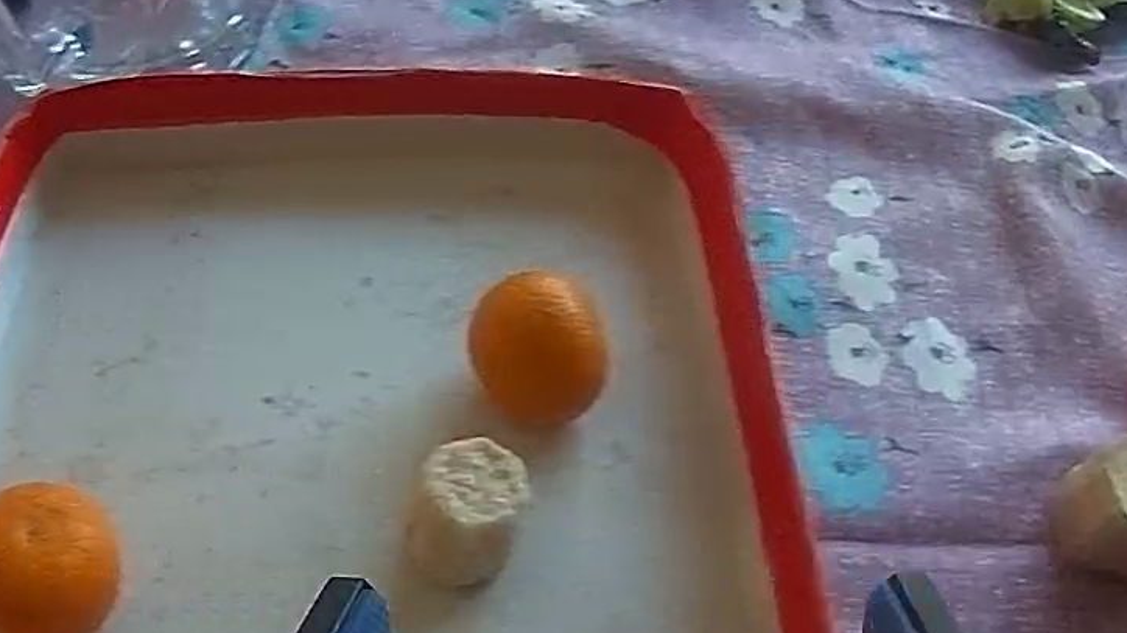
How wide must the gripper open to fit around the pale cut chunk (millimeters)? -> 22 mm
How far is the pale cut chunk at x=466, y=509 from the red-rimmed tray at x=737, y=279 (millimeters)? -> 93 mm
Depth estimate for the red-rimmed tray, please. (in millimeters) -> 237 mm
